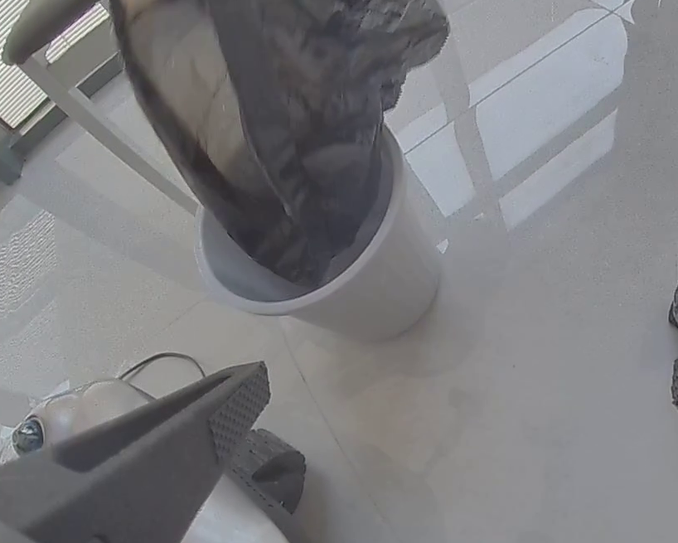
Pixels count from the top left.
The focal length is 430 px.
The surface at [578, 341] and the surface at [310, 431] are 35.8 cm apart.
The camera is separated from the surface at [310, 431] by 58.3 cm.
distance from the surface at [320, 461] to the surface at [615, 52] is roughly 77.5 cm
